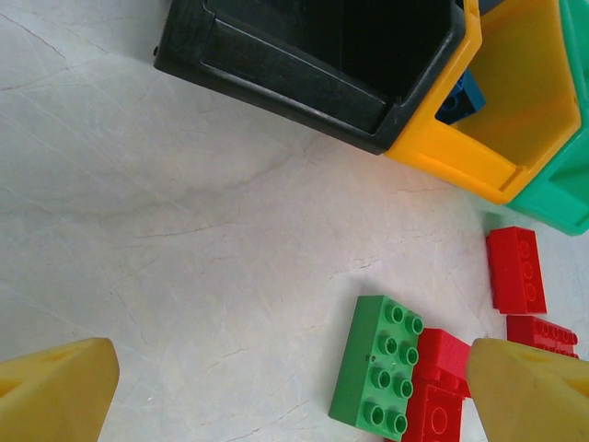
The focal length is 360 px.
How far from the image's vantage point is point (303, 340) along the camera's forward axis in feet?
0.58

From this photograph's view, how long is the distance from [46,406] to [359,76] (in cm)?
20.3

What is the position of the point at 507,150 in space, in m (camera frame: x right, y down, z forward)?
(0.153, -0.050, 0.250)

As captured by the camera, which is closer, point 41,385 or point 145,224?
point 41,385

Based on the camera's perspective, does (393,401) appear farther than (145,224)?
Yes

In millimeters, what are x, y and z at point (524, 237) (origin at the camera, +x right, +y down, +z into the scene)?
(179, 11, 273)

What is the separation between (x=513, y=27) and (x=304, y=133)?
194 mm

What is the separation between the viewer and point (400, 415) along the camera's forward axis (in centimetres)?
16.9

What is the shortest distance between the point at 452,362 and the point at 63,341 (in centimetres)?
17.8

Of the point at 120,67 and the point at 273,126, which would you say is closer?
the point at 120,67

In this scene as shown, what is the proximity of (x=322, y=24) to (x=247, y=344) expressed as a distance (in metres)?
0.19

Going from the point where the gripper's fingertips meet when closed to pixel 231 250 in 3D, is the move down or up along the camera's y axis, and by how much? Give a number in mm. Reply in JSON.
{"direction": "up", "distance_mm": 22}

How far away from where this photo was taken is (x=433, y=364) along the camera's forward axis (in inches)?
7.21

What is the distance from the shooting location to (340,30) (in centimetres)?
23.3

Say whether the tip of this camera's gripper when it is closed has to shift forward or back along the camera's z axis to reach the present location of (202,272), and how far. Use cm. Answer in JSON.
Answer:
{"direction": "forward", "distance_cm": 6.4}

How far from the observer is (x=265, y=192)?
0.597ft

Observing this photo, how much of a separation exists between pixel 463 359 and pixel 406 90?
5.67 inches

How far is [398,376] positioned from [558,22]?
25.4 centimetres

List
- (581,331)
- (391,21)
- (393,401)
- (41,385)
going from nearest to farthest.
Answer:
1. (41,385)
2. (393,401)
3. (391,21)
4. (581,331)

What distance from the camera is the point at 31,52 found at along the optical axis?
13.7cm

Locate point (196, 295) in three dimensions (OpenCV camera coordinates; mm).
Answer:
(-39, 31, 153)

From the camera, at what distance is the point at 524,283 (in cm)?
26.0

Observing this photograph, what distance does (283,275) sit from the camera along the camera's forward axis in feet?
0.58

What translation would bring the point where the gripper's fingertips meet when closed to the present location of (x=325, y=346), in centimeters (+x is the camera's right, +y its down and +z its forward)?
(1.8, 2.8, 9.0)

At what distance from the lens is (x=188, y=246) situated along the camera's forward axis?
15.5 cm

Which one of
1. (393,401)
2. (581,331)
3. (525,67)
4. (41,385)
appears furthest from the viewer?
(581,331)

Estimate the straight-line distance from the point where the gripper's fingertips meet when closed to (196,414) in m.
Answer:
0.08
